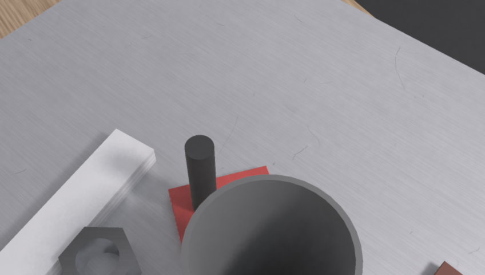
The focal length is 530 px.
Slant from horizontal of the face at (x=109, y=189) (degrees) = 0
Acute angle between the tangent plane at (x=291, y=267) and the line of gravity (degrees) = 7
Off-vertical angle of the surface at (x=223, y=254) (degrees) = 7
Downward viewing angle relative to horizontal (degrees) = 55
